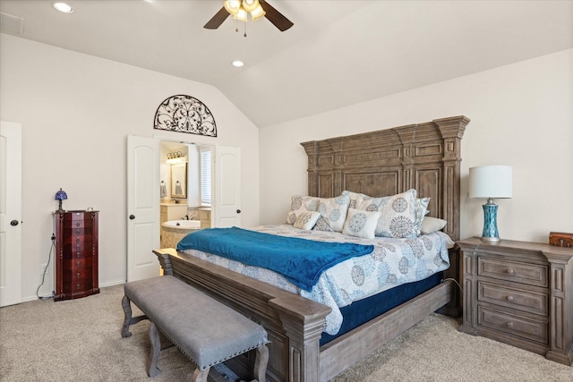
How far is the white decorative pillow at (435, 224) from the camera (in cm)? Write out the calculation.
Edges: (421, 225), (446, 225)
Real size ≈ 25.3 cm
Size in the image = 446 − 421 = 25 px
Focal length ≈ 300 px
Distance from the camera = focal length × real size / size in the image = 300 × 25.3 / 25 = 303.6 cm
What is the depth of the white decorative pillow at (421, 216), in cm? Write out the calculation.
Edges: (420, 198), (420, 235)
Real size ≈ 36.7 cm
Size in the image = 235 − 198 = 37 px
Distance from the camera = focal length × real size / size in the image = 300 × 36.7 / 37 = 297.6 cm
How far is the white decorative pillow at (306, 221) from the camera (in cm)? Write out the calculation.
Edges: (293, 226), (320, 213)
Real size ≈ 35.2 cm
Size in the image = √((320 − 293)² + (226 − 213)²) = 30 px
Distance from the camera = focal length × real size / size in the image = 300 × 35.2 / 30 = 352.0 cm
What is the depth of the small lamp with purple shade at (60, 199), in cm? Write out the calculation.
Edges: (61, 187), (61, 212)
Real size ≈ 29.6 cm
Size in the image = 212 − 187 = 25 px
Distance from the camera = focal length × real size / size in the image = 300 × 29.6 / 25 = 355.2 cm
